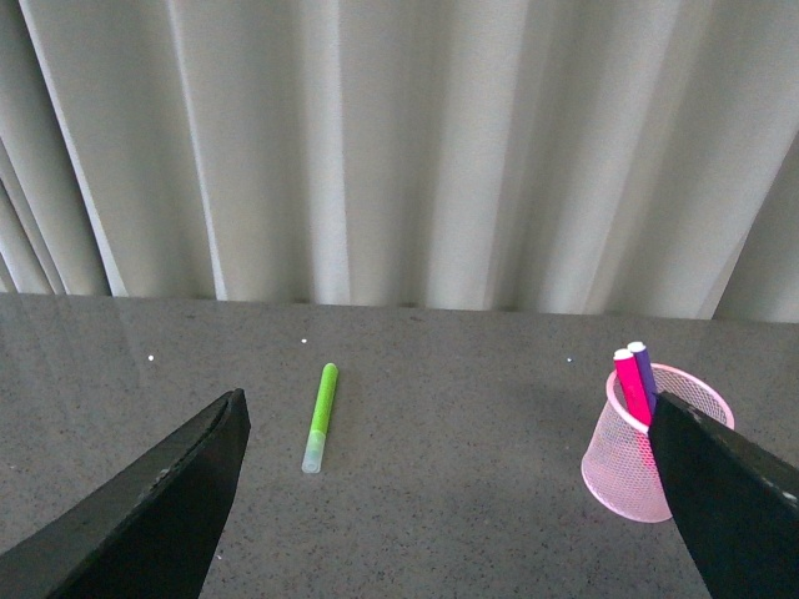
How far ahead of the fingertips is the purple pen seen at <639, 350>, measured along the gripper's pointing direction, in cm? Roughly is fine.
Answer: Around 23 cm forward.
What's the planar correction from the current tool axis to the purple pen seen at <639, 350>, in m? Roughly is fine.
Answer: The gripper should go 0.17 m right and 0.14 m down.
